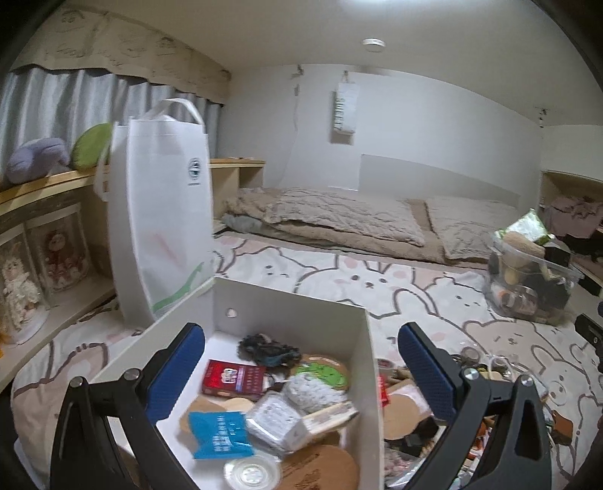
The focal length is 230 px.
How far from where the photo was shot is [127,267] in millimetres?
312

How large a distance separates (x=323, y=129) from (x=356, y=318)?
1.152 m

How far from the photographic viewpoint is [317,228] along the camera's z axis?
2.928ft

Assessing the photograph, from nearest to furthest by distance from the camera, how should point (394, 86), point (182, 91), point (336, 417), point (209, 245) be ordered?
point (336, 417) → point (209, 245) → point (182, 91) → point (394, 86)

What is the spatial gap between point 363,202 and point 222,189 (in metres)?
0.661

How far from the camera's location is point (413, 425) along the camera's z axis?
209 millimetres

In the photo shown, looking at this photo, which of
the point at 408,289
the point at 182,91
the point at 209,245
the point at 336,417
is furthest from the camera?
the point at 182,91

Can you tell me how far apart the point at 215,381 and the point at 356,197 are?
99.3cm

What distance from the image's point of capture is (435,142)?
103.7cm

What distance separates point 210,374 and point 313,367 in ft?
0.532

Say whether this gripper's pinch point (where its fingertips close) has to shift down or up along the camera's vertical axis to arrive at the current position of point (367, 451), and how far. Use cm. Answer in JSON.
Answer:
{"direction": "down", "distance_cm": 14.3}

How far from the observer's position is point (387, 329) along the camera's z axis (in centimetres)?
46.5

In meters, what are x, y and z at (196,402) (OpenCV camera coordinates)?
(-0.126, 0.177, 0.225)

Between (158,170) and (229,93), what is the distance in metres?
1.259

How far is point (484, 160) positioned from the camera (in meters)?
0.986

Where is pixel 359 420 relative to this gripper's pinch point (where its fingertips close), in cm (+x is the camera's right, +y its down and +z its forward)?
(6.9, 14.9, 7.8)

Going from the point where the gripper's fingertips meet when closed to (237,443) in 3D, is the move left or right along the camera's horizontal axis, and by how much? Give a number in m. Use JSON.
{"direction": "left", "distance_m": 0.064}

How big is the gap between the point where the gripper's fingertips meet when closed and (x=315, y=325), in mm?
251

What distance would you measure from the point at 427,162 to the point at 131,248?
1.385 metres

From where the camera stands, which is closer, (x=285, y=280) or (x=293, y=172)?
(x=285, y=280)

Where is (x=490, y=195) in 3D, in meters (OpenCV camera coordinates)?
(1.207, -0.394, 1.045)

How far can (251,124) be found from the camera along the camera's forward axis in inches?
47.94

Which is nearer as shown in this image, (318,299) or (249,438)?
(249,438)

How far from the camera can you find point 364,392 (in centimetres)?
23.3

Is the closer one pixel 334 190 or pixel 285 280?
pixel 285 280

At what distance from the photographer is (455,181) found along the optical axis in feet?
3.544

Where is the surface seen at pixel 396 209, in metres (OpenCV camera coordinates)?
(0.453, -0.227, 0.998)
